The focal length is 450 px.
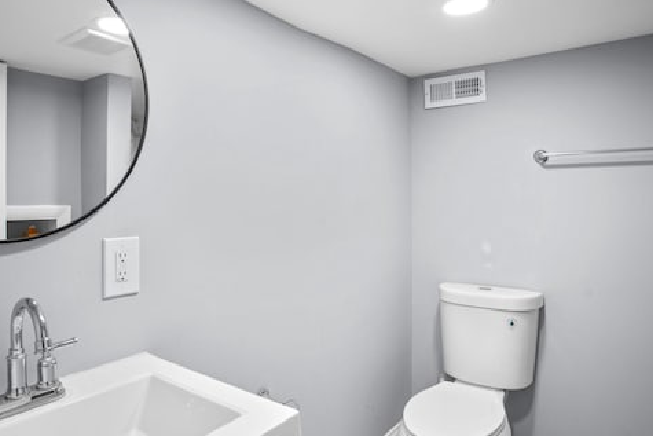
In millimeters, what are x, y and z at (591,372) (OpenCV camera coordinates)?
(1228, 715, 2109)

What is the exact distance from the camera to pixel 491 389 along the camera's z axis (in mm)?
2125

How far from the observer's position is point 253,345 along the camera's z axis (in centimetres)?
158

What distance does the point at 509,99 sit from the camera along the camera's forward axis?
228 cm

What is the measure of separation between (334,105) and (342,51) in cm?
27

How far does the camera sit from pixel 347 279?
6.76ft

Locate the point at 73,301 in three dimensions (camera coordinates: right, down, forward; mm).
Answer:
(-622, 206, 1085)

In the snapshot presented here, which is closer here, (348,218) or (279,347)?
(279,347)

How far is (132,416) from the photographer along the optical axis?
41.4 inches

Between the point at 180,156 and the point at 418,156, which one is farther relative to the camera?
the point at 418,156

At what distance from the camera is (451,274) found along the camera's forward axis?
8.03 feet

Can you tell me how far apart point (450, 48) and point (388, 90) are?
381 mm

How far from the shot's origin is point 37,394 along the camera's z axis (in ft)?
3.04

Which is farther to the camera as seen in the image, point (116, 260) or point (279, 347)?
point (279, 347)

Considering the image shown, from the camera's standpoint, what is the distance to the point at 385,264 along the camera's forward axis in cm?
235

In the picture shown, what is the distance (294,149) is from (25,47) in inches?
37.1

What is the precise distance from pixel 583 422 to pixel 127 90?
2.37 m

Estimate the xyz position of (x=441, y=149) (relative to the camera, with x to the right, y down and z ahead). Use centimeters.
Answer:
(63, -37, 248)

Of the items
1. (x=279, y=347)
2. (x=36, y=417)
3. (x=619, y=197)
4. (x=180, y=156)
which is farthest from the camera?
(x=619, y=197)

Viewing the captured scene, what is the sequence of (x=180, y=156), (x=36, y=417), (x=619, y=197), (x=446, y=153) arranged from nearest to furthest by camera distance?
(x=36, y=417) → (x=180, y=156) → (x=619, y=197) → (x=446, y=153)

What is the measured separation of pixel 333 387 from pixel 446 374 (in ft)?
2.66

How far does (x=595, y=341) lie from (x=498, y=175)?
2.94ft

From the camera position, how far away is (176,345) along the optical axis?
1324 mm
